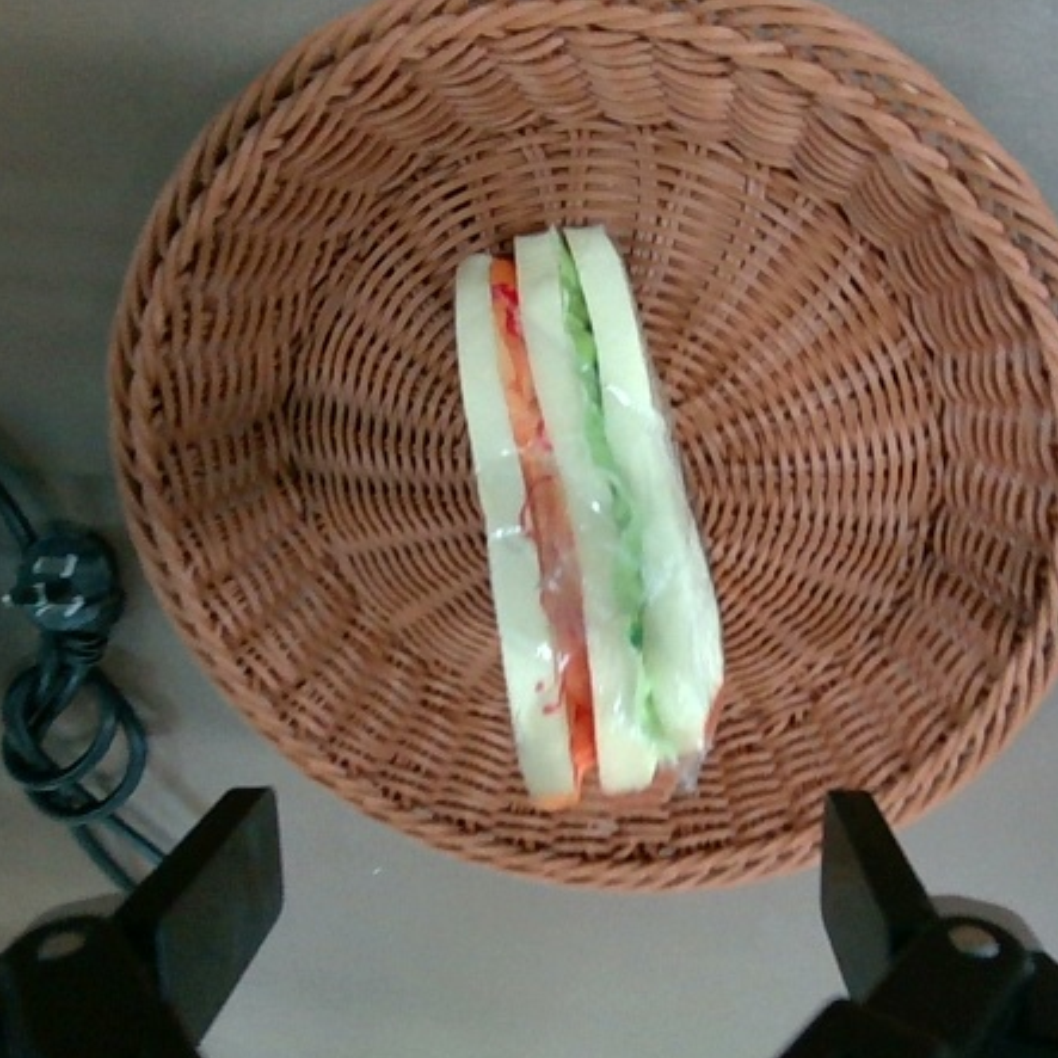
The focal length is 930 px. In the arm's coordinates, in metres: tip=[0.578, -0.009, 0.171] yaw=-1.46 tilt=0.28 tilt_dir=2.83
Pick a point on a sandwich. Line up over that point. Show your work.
Sandwich: at (607, 619)
Spot straight below the gripper: (612, 594)
Offset right in the picture ~ -0.001 m
Offset up in the picture ~ -0.005 m
Picture right, in the arm's axes = (cos(yaw), sin(yaw)) = (cos(-1.46), sin(-1.46)) = (0.111, -0.994)
Picture up, in the arm's axes = (-sin(yaw), cos(yaw)) = (0.994, 0.111)
Move = offset right * picture right + offset up * picture up = -0.001 * (0.111, -0.994) + (-0.005) * (0.994, 0.111) = (-0.005, 0.000) m
Target = tip + move = (0.578, -0.009) + (-0.005, 0.000) = (0.573, -0.009) m
Length of the move = sqrt((-0.005)**2 + 0.000**2) = 0.005 m
Lined up already (within 0.02 m)? 0.005 < 0.02, so yes
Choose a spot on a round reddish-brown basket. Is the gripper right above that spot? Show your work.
Round reddish-brown basket: at (872, 321)
Spot straight below the gripper: (612, 594)
Offset right in the picture ~ 0.069 m
Offset up in the picture ~ 0.052 m
Picture right, in the arm's axes = (cos(yaw), sin(yaw)) = (cos(-1.46), sin(-1.46)) = (0.111, -0.994)
Picture up, in the arm's axes = (-sin(yaw), cos(yaw)) = (0.994, 0.111)
Move = offset right * picture right + offset up * picture up = 0.069 * (0.111, -0.994) + 0.052 * (0.994, 0.111) = (0.059, -0.063) m
Target = tip + move = (0.578, -0.009) + (0.059, -0.063) = (0.637, -0.072) m
Length of the move = sqrt(0.059**2 + (-0.063)**2) = 0.086 m
Lined up (within 0.02 m)? 0.086 >= 0.02, so no
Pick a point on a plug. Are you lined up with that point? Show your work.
Plug: at (65, 588)
Spot straight below the gripper: (612, 594)
Offset right in the picture ~ -0.212 m
Offset up in the picture ~ -0.051 m
Picture right, in the arm's axes = (cos(yaw), sin(yaw)) = (cos(-1.46), sin(-1.46)) = (0.111, -0.994)
Picture up, in the arm's axes = (-sin(yaw), cos(yaw)) = (0.994, 0.111)
Move = offset right * picture right + offset up * picture up = -0.212 * (0.111, -0.994) + (-0.051) * (0.994, 0.111) = (-0.074, 0.205) m
Target = tip + move = (0.578, -0.009) + (-0.074, 0.205) = (0.504, 0.196) m
Length of the move = sqrt((-0.074)**2 + 0.205**2) = 0.218 m
Lined up (within 0.02 m)? 0.218 >= 0.02, so no
